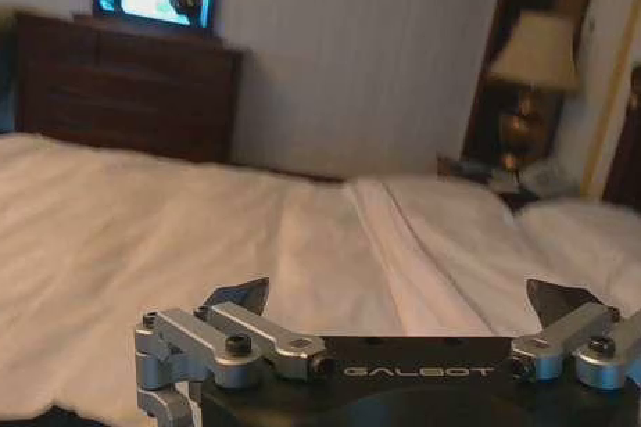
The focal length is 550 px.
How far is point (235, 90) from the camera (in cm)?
305.1
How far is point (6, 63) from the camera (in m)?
2.979
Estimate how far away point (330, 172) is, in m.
3.766
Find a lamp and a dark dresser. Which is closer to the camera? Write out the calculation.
Lamp: at (534, 56), depth ≈ 234.6 cm
Dark dresser: at (124, 85), depth ≈ 294.4 cm
Depths: 234.6 < 294.4
Closer: lamp
